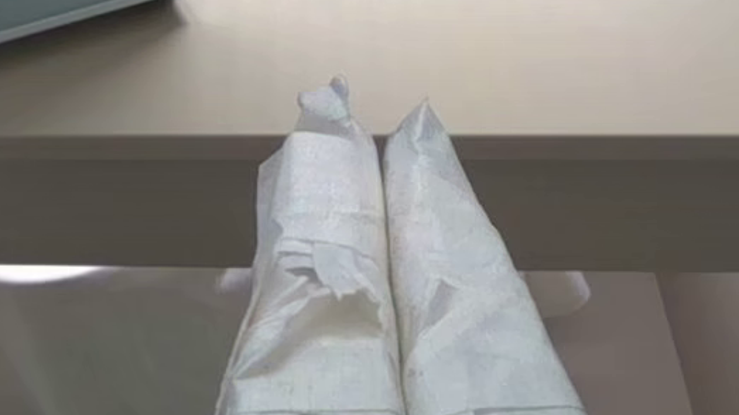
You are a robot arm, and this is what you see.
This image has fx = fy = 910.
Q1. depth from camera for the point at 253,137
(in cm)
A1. 39.0 centimeters

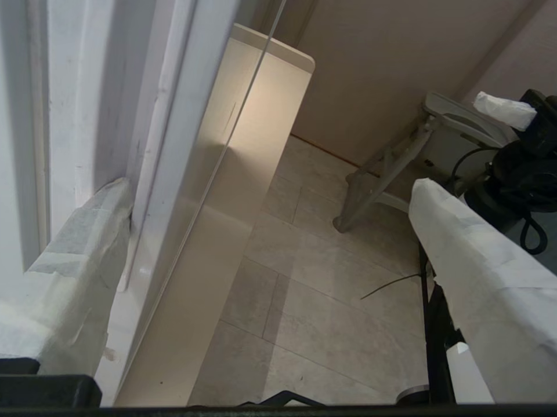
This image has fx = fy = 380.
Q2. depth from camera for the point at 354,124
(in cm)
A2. 221.8 centimeters

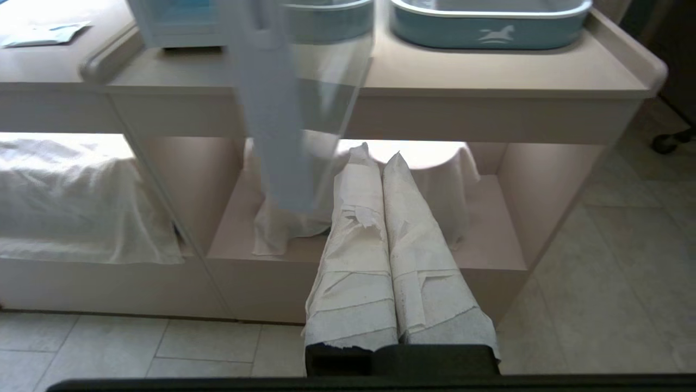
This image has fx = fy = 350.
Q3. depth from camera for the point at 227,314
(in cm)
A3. 114.4 centimeters

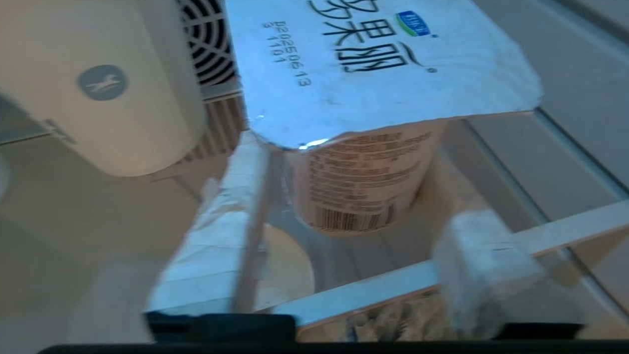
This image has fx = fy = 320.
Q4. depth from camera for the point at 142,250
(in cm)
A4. 25.4 centimeters

